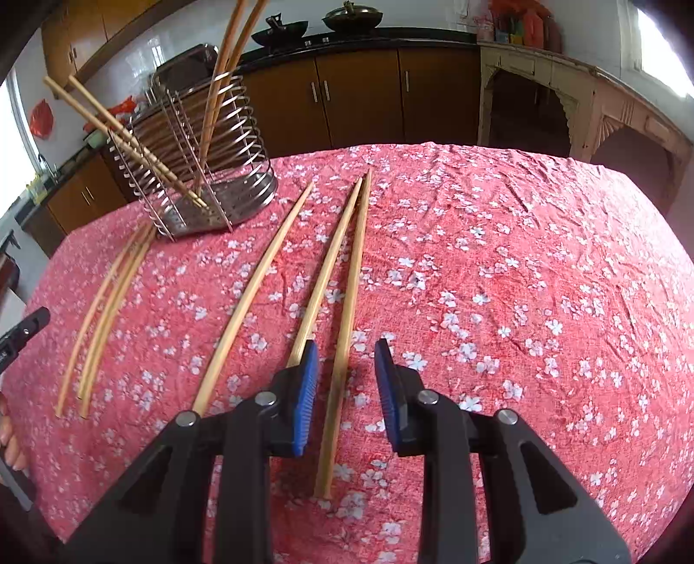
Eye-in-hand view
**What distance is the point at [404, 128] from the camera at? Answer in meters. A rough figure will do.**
1.15 m

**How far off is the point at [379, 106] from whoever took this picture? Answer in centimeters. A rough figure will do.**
105 cm

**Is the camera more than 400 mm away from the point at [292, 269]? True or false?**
False

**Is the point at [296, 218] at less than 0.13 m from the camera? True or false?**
False

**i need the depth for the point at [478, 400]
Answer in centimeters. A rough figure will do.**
11 cm

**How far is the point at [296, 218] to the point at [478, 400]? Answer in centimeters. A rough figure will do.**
19 cm

